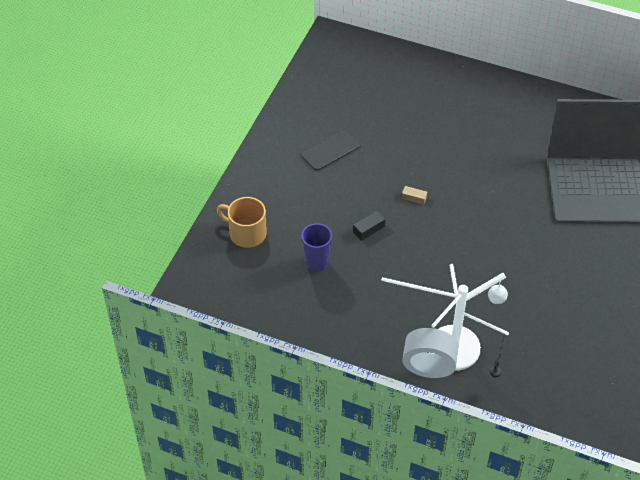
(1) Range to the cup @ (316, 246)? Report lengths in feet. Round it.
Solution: 9
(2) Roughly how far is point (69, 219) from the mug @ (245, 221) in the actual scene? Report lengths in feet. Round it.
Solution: 4
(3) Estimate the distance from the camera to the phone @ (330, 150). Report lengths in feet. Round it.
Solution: 10
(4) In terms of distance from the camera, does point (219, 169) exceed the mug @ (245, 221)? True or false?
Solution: True.
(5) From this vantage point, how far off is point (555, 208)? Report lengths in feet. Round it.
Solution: 10
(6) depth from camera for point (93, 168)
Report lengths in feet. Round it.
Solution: 14
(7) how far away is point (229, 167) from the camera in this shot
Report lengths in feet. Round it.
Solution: 10
